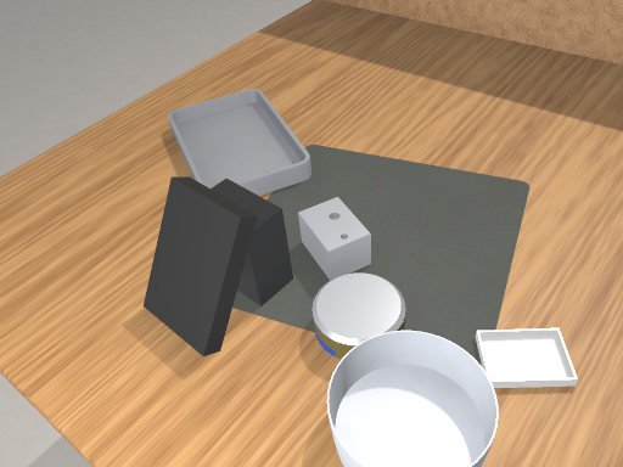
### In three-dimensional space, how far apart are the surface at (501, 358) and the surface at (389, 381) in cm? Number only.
10.2

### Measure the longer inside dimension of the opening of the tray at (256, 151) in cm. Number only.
20.4

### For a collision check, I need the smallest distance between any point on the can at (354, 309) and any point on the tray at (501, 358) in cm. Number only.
6.4

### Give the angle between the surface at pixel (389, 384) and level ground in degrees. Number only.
0

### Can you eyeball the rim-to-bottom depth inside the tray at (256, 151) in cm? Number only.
2.1

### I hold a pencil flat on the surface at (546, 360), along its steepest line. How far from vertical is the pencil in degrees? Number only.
90

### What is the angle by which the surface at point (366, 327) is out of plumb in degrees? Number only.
90

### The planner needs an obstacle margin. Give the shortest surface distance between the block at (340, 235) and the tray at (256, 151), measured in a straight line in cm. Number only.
9.8

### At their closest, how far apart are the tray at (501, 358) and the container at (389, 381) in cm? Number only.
1.8

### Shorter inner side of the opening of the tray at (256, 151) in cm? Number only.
13.1

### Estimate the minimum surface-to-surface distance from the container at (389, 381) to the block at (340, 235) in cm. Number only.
11.4

